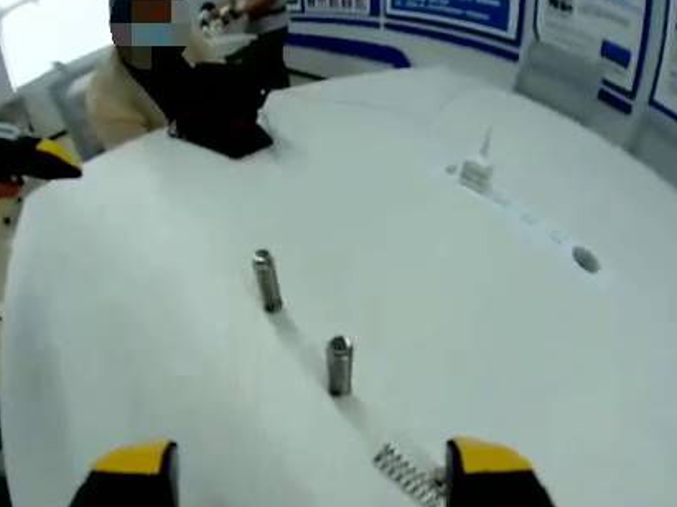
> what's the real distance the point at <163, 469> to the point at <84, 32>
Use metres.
4.406
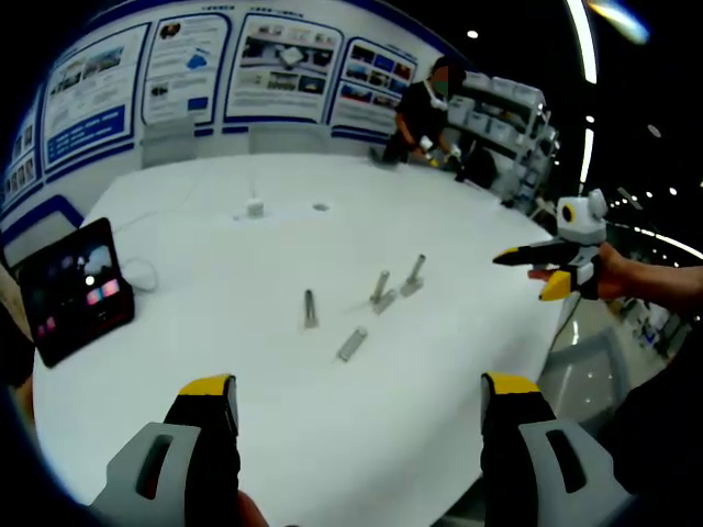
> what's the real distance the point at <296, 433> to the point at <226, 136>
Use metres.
2.151
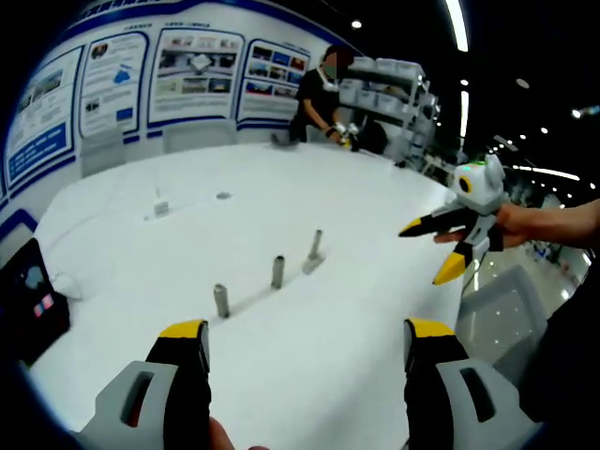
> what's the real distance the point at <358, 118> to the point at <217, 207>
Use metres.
4.048
